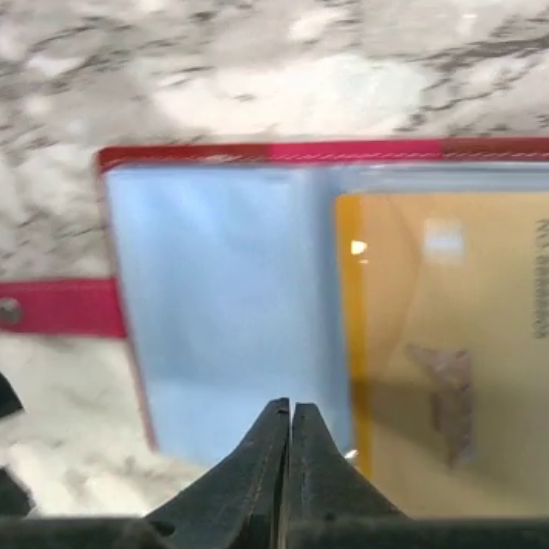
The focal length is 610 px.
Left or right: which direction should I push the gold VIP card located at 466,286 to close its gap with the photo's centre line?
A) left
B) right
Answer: A)
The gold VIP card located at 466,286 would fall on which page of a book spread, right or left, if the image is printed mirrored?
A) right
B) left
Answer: B)
